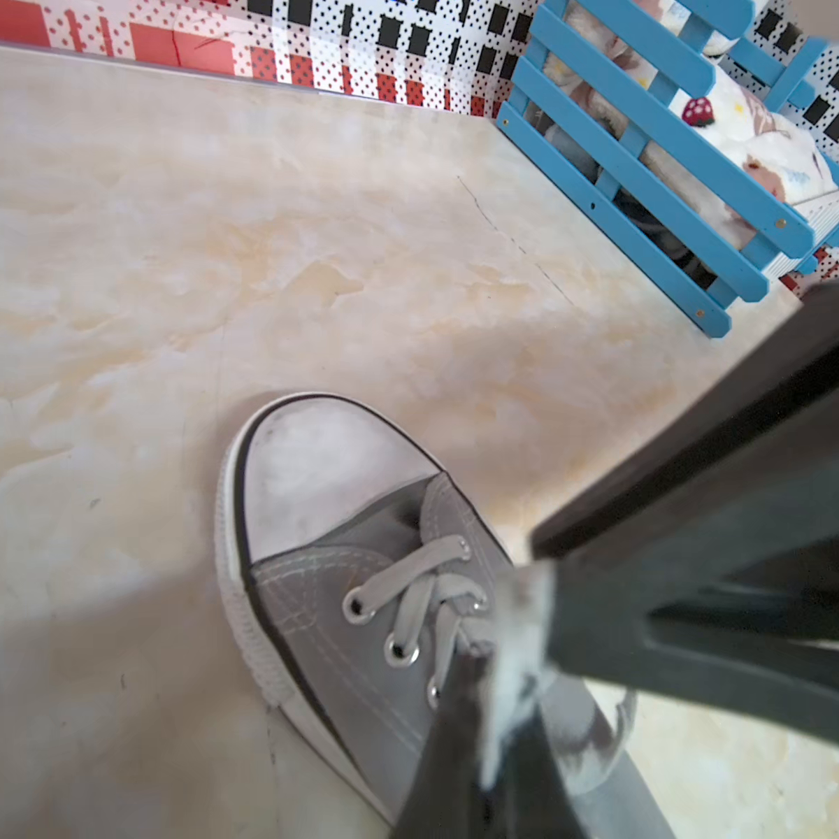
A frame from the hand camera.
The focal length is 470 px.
**Question:** Turning the picture a quarter turn clockwise, is the shoe at (364, 561) then below or above the crib at (802, 228)?
**Answer:** Above.

**Question:** Which way does the crib at (802, 228) slide in the picture if it's pulled toward the shoe at (364, 561), left or right?
**Answer:** Left.

**Question:** If a background remover erased everything farther away than the nearer of the crib at (802, 228) and the shoe at (364, 561), would the crib at (802, 228) survive?
**Answer:** No.

**Question:** For the crib at (802, 228) and the shoe at (364, 561) to be equally far from the camera by moving only the shoe at (364, 561), should the shoe at (364, 561) go away from the camera or toward the camera?
**Answer:** Away from the camera.

